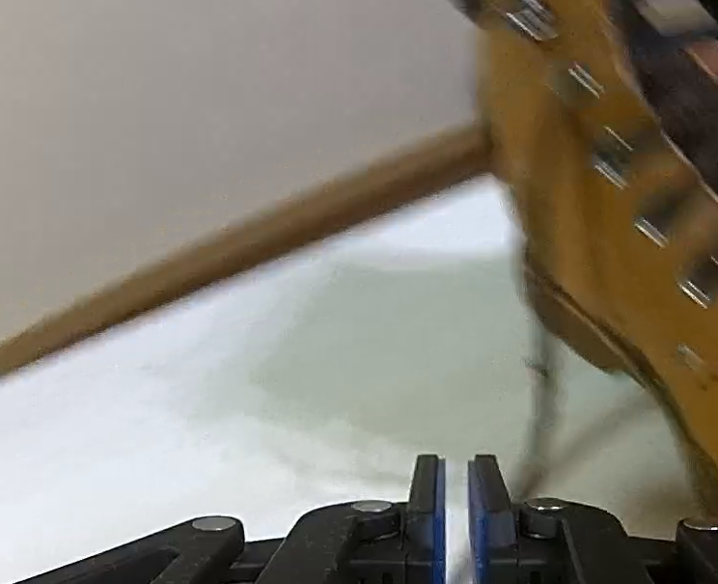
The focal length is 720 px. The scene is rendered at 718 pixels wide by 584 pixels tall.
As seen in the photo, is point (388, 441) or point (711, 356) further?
point (388, 441)

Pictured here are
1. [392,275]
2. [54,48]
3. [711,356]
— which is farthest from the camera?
[54,48]

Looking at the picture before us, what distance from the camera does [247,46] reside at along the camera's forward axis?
164.5 centimetres

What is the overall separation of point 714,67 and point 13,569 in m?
0.317

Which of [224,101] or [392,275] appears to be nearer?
[392,275]

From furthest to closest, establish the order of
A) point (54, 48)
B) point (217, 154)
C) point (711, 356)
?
point (217, 154), point (54, 48), point (711, 356)

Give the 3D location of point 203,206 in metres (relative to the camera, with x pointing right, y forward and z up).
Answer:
(-0.395, 1.786, 0.214)

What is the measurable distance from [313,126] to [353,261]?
1469mm

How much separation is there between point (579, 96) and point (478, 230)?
215mm

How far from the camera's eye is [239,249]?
6.117 ft

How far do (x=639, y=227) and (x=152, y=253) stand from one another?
5.626 feet

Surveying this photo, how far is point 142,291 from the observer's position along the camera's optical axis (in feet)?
5.946

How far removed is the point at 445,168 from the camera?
6.413 ft

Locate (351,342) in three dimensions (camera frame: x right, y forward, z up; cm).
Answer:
(-0.4, 34.1, -2.4)

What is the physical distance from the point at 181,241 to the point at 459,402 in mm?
1600

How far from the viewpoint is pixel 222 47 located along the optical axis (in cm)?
162.3

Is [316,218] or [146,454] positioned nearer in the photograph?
[146,454]

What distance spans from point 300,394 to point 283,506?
0.064m

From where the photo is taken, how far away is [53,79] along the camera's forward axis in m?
1.494

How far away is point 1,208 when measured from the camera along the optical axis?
1.568 m

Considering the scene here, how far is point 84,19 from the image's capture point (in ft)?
4.798

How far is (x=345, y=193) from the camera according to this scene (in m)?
1.915

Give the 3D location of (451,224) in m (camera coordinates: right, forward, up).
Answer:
(0.052, 0.407, 0.038)
